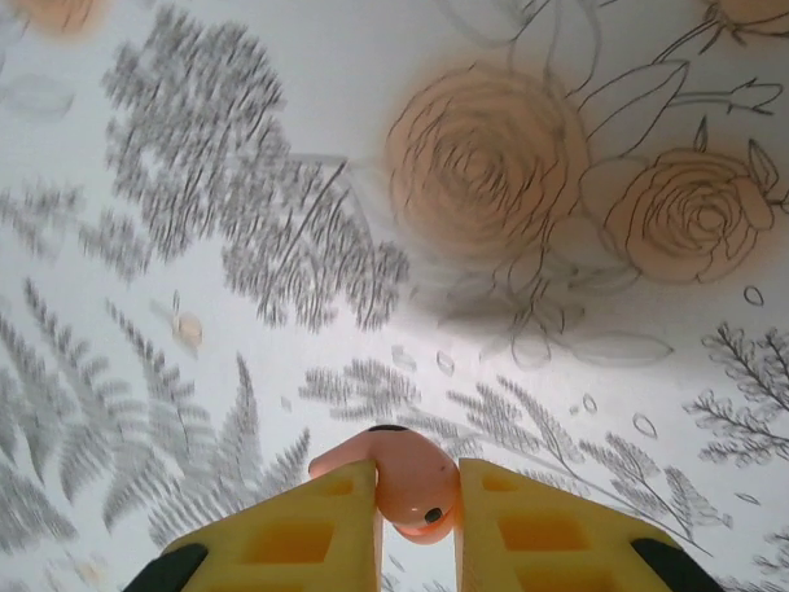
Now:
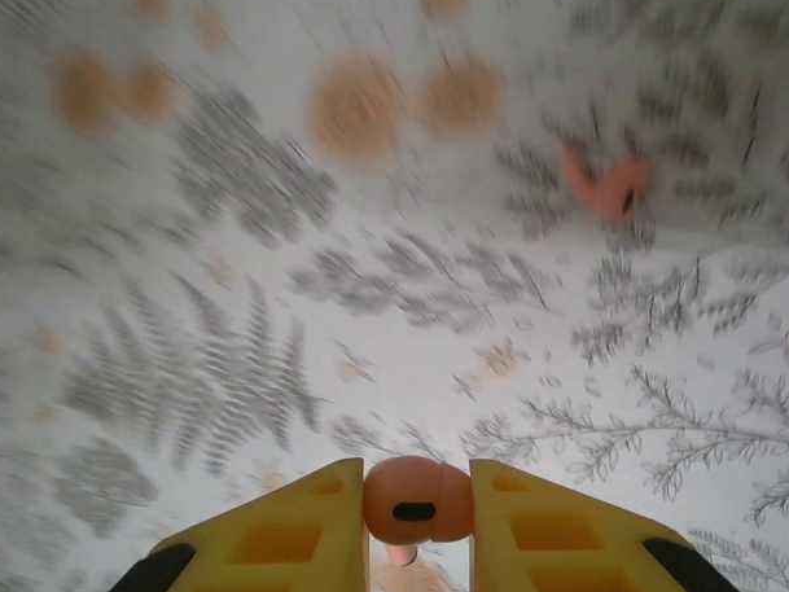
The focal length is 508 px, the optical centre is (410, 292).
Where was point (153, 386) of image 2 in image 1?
[68, 427]
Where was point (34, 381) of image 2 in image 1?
out of view
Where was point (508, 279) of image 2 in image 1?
[651, 492]
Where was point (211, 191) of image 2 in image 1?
[175, 199]
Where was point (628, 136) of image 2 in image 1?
out of view
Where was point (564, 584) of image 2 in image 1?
on the gripper
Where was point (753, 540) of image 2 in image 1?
out of view
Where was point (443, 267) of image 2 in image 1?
[557, 445]
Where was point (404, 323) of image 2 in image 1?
hidden
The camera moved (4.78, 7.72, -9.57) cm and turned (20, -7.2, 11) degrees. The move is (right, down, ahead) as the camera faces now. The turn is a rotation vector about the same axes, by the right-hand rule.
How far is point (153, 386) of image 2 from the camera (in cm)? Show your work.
Match in image 1: (68, 427)
Lens distortion: small
Corrected for the turn = (68, 427) rotated by (-20, 7.2, -11) degrees = (152, 694)
Parallax in y = 694 - 386 = 308 px
Pixels from centre = 694 - 292 = 402 px
Depth = (focal length * move down - pixels from centre * move ahead) / parallax = (508 * 7.72 - 402 * (-9.57)) / 308 = (3921.76 - (-3847.14)) / 308 = 7768.9 / 308 = 25.2 cm
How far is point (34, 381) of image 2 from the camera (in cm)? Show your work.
Match in image 1: out of view, so can't triangulate
Depth ~ 28.1 cm
